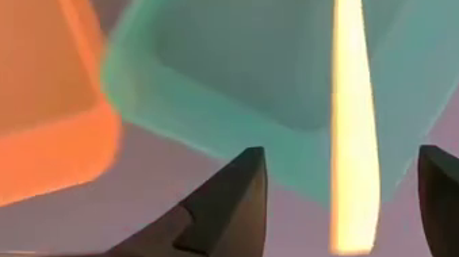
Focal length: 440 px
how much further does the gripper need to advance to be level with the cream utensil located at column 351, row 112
65 mm
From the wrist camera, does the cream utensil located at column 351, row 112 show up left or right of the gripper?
right
